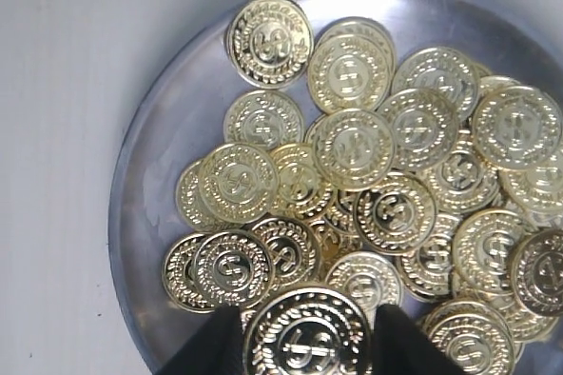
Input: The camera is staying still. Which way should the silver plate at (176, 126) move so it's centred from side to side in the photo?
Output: right
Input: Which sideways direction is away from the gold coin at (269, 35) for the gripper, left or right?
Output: right
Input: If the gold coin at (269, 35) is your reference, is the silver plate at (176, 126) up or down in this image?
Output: down
